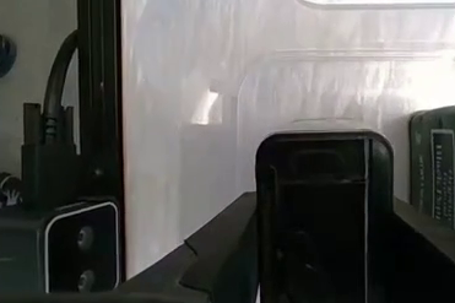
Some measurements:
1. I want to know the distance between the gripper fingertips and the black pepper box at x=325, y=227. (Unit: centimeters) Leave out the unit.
2.1
